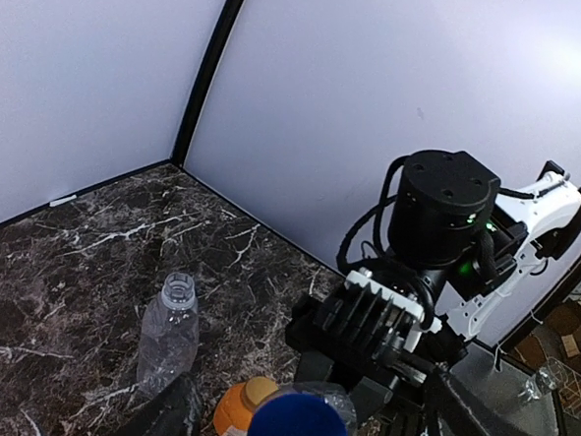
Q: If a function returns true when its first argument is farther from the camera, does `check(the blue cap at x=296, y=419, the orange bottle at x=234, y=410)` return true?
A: No
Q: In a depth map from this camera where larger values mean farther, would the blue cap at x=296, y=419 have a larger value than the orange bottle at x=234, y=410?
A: No
